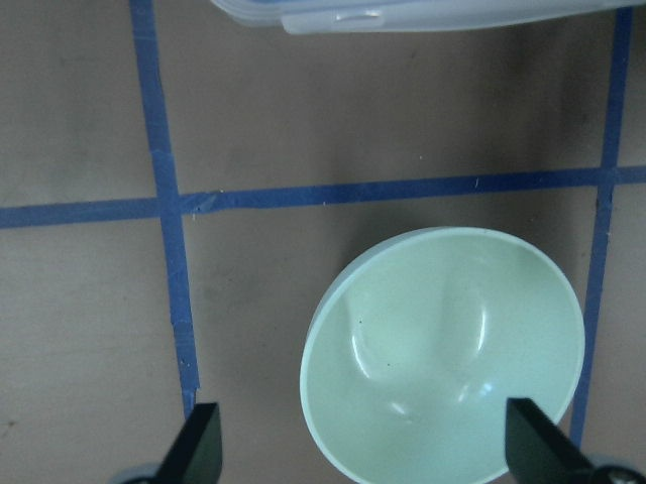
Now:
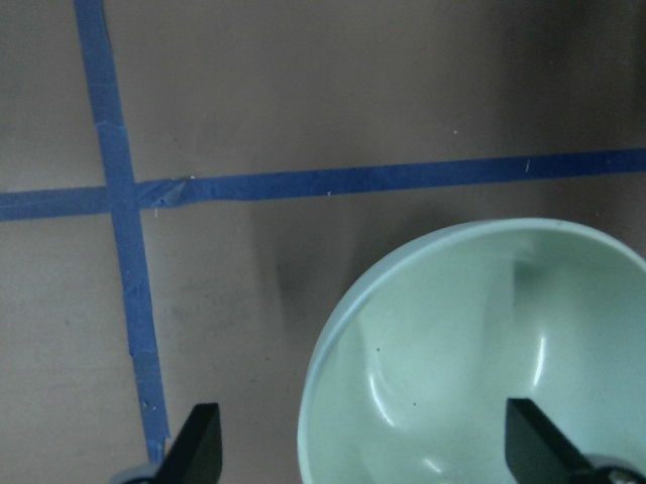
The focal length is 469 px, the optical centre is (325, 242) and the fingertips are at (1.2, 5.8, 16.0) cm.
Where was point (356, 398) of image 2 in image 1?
[343, 359]
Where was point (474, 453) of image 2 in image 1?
[434, 403]
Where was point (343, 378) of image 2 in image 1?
[333, 344]
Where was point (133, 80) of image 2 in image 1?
[179, 119]
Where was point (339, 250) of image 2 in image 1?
[331, 246]
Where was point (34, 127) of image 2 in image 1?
[105, 154]
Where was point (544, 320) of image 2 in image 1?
[488, 301]
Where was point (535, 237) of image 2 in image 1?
[477, 241]
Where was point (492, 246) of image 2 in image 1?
[446, 246]
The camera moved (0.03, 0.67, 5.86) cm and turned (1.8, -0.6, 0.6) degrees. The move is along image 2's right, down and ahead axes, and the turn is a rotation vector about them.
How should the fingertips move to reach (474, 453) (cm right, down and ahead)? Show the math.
Match in image 1: (434, 403)
Lens distortion: small
With the camera's turn undone = (434, 403) rotated by (-1.8, 0.6, -0.6) degrees = (442, 419)
Shift in y = 419 - 453 = -34 px
Pixels from centre = 419 - 242 = 177 px
Depth = (focal length × move down - pixels from centre × move ahead) / shift = (469 × 0.67 - 177 × 5.86) / (-34) = (314.23 - 1037.22) / (-34) = -722.99 / (-34) = 21.3 cm
Right of the camera = (x - centre x) × depth / focal length = (474 - 325) × 21.3 / 469 = 6.8 cm
Down from the camera = (y - centre y) × depth / focal length = (453 - 242) × 21.3 / 469 = 9.6 cm
From the fingertips = (right, down, depth) - fingertips = (6.8, 9.6, 21.3) - (1.2, 5.8, 16.0) = (5.6, 3.8, 5.3) cm
Between the fingers? no
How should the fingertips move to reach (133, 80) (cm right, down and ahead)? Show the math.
Match in image 1: (179, 119)
Lens distortion: small
With the camera's turn undone = (179, 119) rotated by (-1.8, 0.6, -0.6) degrees = (184, 136)
Shift in y = 136 - 80 = 56 px
Pixels from centre = 136 - 242 = -106 px
Depth = (focal length × move down - pixels from centre × move ahead) / shift = (469 × 0.67 - (-106) × 5.86) / 56 = (314.23 - (-621.16)) / 56 = 935.39 / 56 = 16.7 cm
Right of the camera = (x - centre x) × depth / focal length = (133 - 325) × 16.7 / 469 = -6.8 cm
Down from the camera = (y - centre y) × depth / focal length = (80 - 242) × 16.7 / 469 = -5.8 cm
From the fingertips = (right, down, depth) - fingertips = (-6.8, -5.8, 16.7) - (1.2, 5.8, 16.0) = (-8.0, -11.6, 0.7) cm
Between the fingers? no
